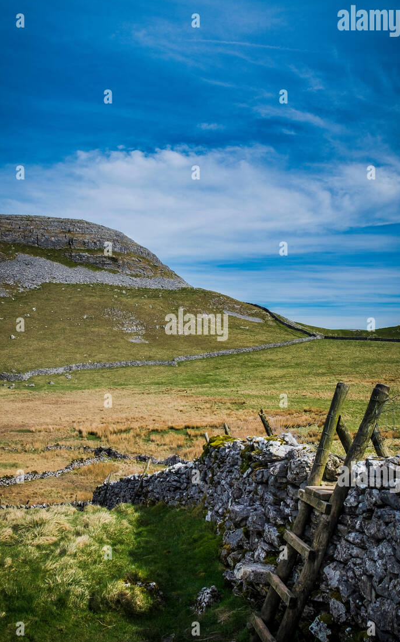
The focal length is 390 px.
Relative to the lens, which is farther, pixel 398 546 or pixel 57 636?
pixel 57 636

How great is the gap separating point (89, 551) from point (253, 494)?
18.3 feet

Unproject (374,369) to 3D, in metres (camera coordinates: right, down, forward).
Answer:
(27.70, 8.17, 61.75)

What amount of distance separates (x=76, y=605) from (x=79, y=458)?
69.2 ft

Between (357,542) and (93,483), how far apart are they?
20.8 metres

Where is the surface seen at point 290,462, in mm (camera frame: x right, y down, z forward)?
(2145, 3399, 8968)

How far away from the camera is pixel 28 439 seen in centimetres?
3435

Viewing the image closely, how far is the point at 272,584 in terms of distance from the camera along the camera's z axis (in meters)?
7.17

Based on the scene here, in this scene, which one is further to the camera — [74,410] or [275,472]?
[74,410]

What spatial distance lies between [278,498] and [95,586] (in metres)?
5.35

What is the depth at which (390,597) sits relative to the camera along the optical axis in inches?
211

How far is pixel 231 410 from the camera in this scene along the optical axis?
41.9 metres

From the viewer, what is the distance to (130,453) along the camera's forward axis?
95.8 ft

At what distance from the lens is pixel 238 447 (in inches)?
508

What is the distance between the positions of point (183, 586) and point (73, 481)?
1618 centimetres

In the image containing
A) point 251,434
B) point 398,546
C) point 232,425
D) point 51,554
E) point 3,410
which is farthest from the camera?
point 3,410

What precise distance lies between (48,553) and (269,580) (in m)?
7.30

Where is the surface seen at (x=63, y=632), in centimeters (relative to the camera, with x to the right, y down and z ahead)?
(-299, 687, 796)

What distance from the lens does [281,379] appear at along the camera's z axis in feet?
203

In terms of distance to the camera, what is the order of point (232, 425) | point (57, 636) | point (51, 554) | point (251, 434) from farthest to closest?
point (232, 425), point (251, 434), point (51, 554), point (57, 636)

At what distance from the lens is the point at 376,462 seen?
6.47 metres

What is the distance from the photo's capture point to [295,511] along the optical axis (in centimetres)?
845

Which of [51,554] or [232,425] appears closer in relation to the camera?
[51,554]
